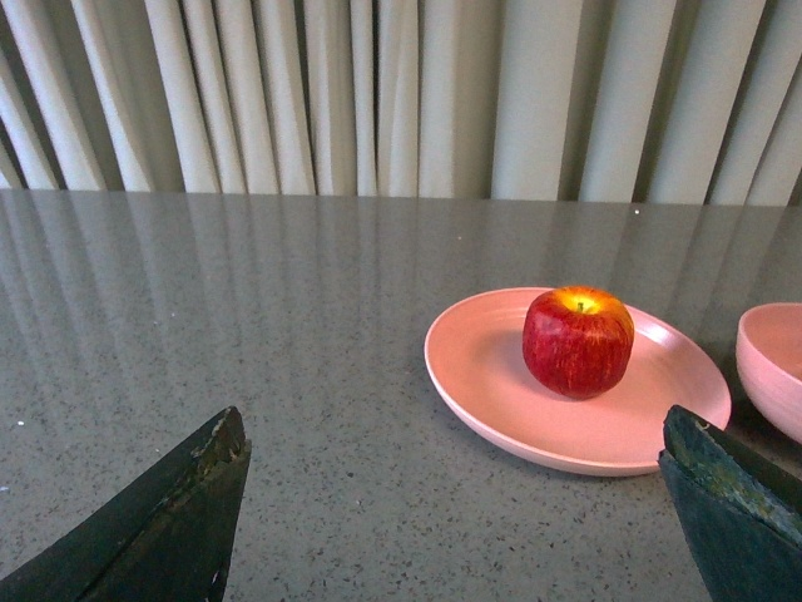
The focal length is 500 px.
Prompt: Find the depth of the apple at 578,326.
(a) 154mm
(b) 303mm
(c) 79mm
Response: (b) 303mm

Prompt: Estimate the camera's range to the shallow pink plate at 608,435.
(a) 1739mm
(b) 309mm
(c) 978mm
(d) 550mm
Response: (b) 309mm

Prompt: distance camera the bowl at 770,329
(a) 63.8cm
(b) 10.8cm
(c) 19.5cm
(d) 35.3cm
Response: (d) 35.3cm

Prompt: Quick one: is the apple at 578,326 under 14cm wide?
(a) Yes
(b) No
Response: (a) Yes

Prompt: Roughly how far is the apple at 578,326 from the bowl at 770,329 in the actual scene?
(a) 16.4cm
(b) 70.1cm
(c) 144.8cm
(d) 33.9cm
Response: (a) 16.4cm

